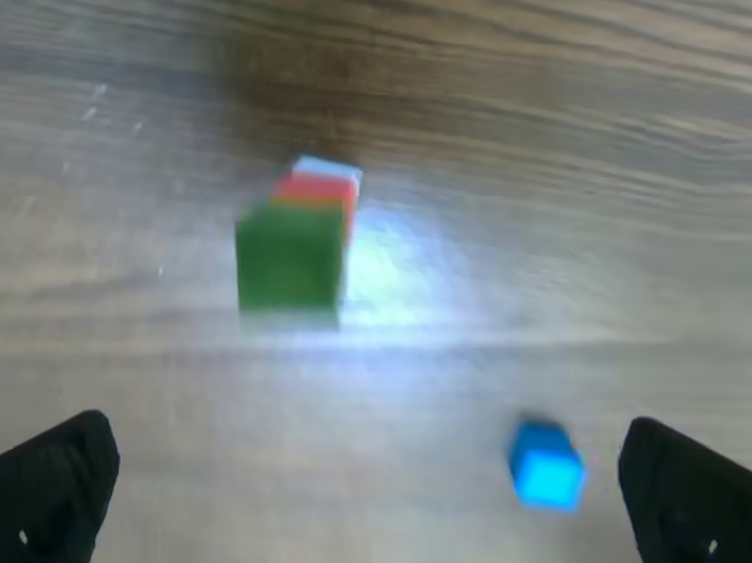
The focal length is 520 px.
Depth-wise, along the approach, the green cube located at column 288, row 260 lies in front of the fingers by 0.044 m.
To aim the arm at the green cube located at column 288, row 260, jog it 0.020 m to the left and 0.018 m up.
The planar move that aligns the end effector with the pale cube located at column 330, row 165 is 0.018 m to the left and 0.014 m up.
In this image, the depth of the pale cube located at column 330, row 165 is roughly 0.219 m.
